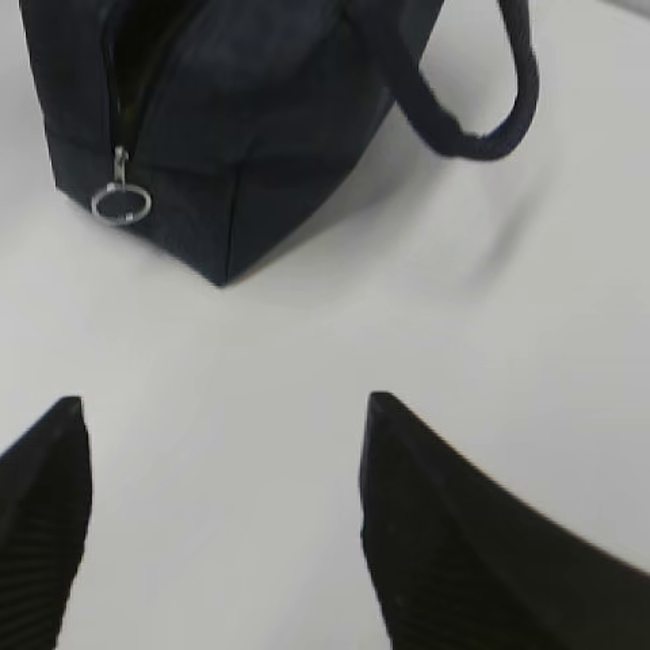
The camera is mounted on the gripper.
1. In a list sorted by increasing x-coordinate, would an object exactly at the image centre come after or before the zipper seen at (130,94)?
after
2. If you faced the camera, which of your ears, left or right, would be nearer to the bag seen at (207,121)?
right
